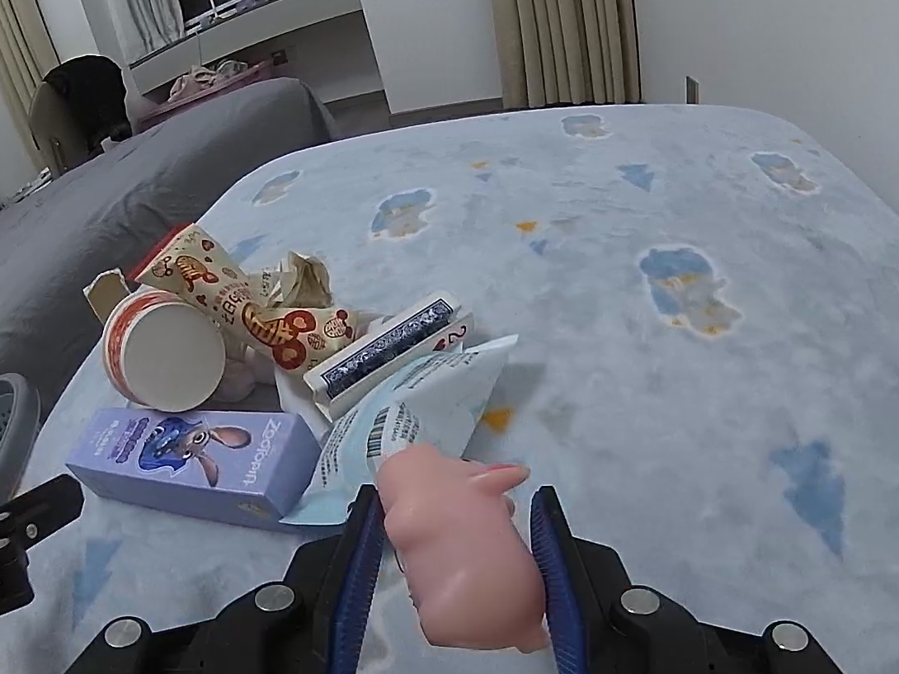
If you moved straight from the lens to each object at the same pace, which trip, to the pale blue plastic wrapper or the pink pig toy, would be quicker?
The pink pig toy

Calling sorted(objects, key=lambda o: o.y) on pixel coordinates with y pointing down, which is first, the pale blue plastic wrapper or the pink pig toy?
The pale blue plastic wrapper

